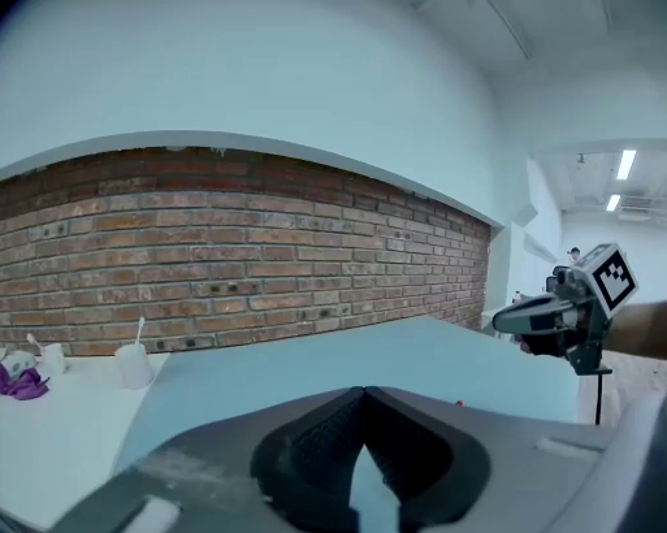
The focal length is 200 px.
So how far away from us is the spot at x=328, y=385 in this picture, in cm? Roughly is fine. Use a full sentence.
The camera sees the spot at x=328, y=385 at a depth of 43 centimetres.
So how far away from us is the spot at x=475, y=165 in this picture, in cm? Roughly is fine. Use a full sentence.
The camera sees the spot at x=475, y=165 at a depth of 103 centimetres.
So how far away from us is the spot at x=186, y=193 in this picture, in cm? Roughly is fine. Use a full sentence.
The camera sees the spot at x=186, y=193 at a depth of 55 centimetres.
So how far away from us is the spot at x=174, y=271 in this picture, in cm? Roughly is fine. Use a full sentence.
The camera sees the spot at x=174, y=271 at a depth of 54 centimetres.
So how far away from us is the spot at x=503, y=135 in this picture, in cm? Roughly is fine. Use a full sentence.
The camera sees the spot at x=503, y=135 at a depth of 127 centimetres.
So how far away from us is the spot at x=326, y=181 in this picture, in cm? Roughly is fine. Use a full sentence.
The camera sees the spot at x=326, y=181 at a depth of 75 centimetres.
